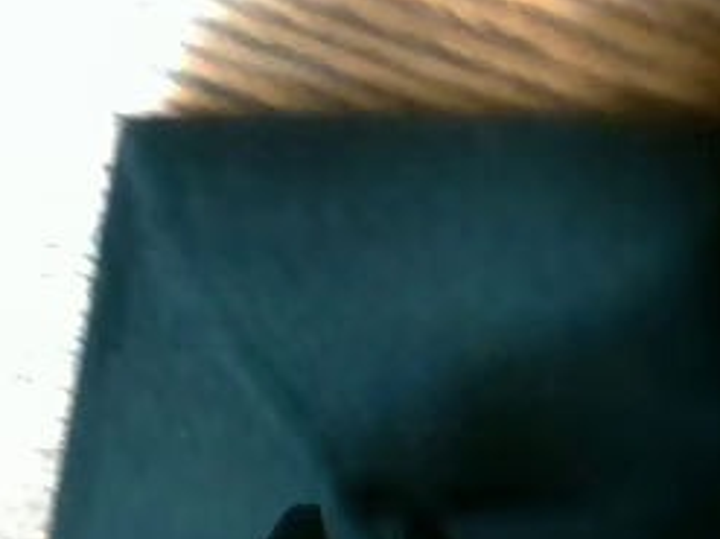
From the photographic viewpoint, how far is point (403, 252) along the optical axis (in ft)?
0.311

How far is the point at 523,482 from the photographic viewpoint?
0.350ft

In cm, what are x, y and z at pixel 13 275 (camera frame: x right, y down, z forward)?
(-3.8, 0.1, 10.5)

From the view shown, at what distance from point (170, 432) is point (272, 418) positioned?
0.042 feet

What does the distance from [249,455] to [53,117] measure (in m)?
0.044

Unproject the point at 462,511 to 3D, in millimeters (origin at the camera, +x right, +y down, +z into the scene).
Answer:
(12, 28, 110)

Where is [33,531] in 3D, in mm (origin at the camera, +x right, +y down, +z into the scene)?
(-42, 34, 125)

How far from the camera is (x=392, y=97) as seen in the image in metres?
0.090

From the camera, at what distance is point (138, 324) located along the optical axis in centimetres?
10.5

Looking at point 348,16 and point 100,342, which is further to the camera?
point 100,342

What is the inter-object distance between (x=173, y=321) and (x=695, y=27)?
0.061 metres

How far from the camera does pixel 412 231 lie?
94 millimetres

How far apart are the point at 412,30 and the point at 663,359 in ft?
0.139

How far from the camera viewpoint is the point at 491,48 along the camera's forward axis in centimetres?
8.7

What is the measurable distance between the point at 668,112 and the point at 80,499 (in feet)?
0.272

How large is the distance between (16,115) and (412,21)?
41 mm

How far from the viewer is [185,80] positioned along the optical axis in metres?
0.091

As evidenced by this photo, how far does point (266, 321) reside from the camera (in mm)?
102

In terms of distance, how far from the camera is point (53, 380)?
11.2 cm

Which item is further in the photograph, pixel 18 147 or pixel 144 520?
pixel 144 520
